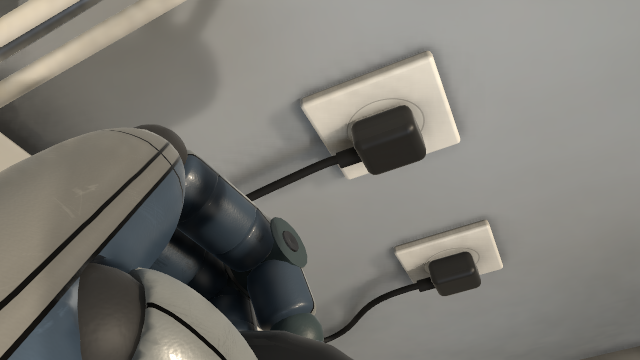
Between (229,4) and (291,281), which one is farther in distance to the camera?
(229,4)

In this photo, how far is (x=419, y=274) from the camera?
1.738 feet

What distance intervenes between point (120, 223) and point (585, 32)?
322 mm

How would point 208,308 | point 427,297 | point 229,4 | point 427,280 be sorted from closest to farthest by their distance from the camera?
point 208,308 → point 229,4 → point 427,280 → point 427,297

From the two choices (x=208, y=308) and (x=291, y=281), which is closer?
(x=208, y=308)

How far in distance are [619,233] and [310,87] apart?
349 millimetres

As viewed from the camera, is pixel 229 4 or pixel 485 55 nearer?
pixel 229 4

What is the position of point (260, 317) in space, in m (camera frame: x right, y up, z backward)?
(-0.015, -0.035, -0.144)

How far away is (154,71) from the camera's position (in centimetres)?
32.6

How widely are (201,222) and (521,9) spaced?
252 mm

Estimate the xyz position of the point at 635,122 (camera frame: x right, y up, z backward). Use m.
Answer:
(0.223, 0.041, -0.404)

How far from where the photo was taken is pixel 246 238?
0.143 meters

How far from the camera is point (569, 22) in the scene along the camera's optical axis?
32.8 cm

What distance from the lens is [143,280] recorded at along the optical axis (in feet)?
0.277

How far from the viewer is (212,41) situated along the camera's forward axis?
31.4 centimetres

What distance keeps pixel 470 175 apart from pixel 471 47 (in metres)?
0.125

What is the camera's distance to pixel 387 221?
0.471 m

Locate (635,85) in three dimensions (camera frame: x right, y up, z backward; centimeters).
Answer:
(20.6, 6.2, -37.4)

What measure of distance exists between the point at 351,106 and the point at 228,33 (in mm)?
87

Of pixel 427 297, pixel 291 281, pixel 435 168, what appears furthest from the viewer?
pixel 427 297

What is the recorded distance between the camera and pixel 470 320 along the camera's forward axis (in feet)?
2.123

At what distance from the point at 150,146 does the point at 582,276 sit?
1.877ft

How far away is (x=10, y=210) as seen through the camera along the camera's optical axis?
78 mm
